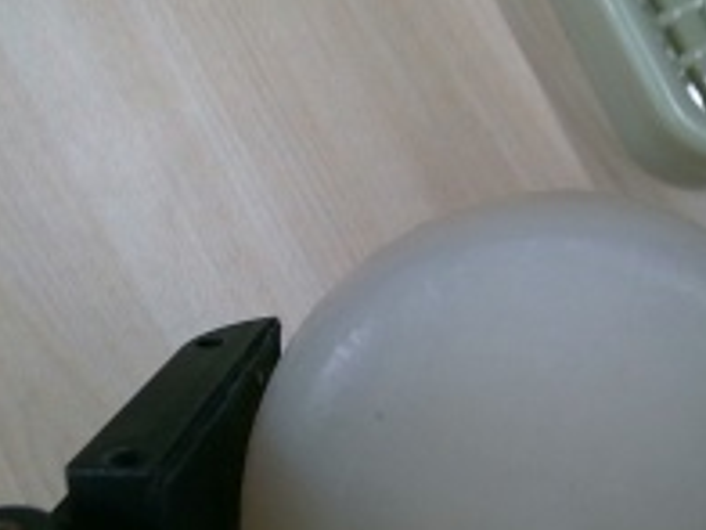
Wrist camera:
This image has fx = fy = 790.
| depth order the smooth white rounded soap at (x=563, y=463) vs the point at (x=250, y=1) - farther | The point at (x=250, y=1) |
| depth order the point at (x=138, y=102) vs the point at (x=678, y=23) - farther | The point at (x=138, y=102) |
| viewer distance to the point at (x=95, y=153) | 0.200 m |
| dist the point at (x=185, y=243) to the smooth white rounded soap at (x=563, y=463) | 0.143 m |
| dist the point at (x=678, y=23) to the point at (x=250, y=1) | 0.099 m |
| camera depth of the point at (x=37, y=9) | 0.203 m |
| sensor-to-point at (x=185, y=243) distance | 0.197 m |
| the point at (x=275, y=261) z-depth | 0.193 m |
